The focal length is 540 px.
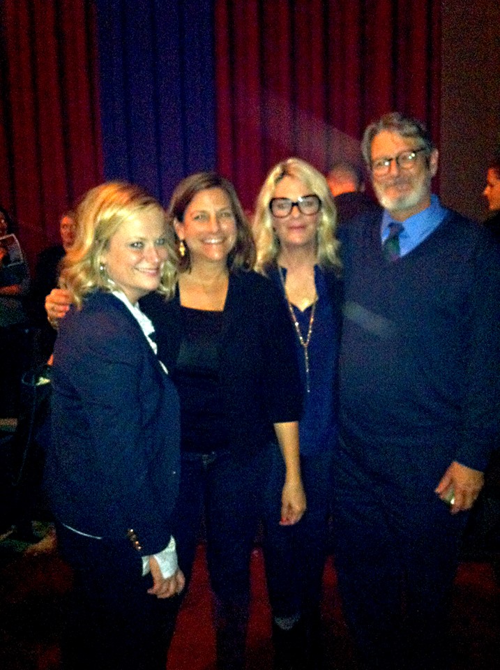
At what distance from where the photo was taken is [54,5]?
4.59 metres

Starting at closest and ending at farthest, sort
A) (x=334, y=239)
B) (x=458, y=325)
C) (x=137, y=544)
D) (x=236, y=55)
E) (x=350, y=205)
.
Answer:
(x=137, y=544) < (x=458, y=325) < (x=334, y=239) < (x=350, y=205) < (x=236, y=55)

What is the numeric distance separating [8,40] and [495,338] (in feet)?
16.4

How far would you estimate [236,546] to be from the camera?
63.8 inches

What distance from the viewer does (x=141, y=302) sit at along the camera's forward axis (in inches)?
63.1

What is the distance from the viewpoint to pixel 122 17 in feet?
14.8

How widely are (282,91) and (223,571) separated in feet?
13.1

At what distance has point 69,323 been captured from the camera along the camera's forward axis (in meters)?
1.20

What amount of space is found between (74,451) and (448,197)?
4017mm

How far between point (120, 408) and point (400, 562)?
106 centimetres

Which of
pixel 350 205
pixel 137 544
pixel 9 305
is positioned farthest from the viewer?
pixel 9 305

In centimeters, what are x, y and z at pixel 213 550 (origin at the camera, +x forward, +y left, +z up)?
(163, 11, -65)

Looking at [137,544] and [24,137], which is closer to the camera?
[137,544]

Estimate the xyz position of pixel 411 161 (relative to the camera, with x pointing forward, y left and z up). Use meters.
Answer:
(1.58, -0.47, 0.51)

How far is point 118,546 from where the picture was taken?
1203mm

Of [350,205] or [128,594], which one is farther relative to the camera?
[350,205]

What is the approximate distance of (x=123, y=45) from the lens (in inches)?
179

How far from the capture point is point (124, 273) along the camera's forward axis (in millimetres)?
1308

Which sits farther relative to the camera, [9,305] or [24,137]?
[24,137]

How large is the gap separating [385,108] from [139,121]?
82.1 inches

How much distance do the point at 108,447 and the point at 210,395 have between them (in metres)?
0.47

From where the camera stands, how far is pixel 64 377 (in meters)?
1.16

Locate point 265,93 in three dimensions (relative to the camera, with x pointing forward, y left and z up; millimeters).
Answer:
(4539, -130, 2039)
